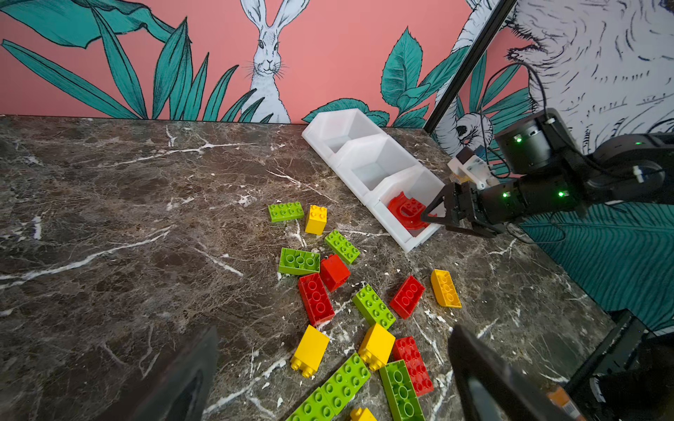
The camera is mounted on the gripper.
Are the parallel jaws to the left of the green brick @ 375,312? Answer: yes
Going from the green brick @ 375,312 to the yellow lego @ 312,347, what are the camera-frame left/right, up/down and forward/back distances? Answer in centimetres. Roughly is fine. Answer: 9 centimeters left, 1 centimeter down and 7 centimeters back
Would reaching the yellow brick @ 377,342 require the gripper fingertips to move farther than 70 centimeters in a straight line? Answer: no
